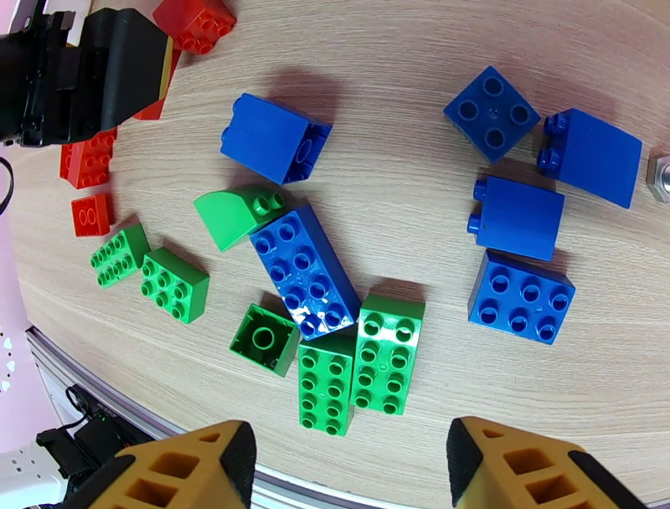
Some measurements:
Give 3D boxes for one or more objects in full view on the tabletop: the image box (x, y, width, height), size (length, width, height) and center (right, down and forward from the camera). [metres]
blue toy brick: [537, 109, 105, 99]; [0.046, 0.032, 0.031]; [0.110, -0.045, 0.120] m
blue toy brick: [221, 93, 111, 92]; [0.042, 0.032, 0.032]; [-0.028, -0.057, 0.165] m
green toy brick: [194, 186, 92, 65]; [0.034, 0.030, 0.032]; [-0.046, -0.025, 0.181] m
green toy brick: [351, 295, 74, 119]; [0.064, 0.031, 0.023]; [0.028, 0.054, 0.183] m
blue toy brick: [250, 205, 111, 136]; [0.062, 0.033, 0.024]; [-0.013, 0.009, 0.184] m
green toy brick: [298, 334, 58, 102]; [0.065, 0.033, 0.024]; [-0.003, 0.076, 0.200] m
green toy brick: [141, 248, 68, 76]; [0.051, 0.033, 0.023]; [-0.108, 0.019, 0.221] m

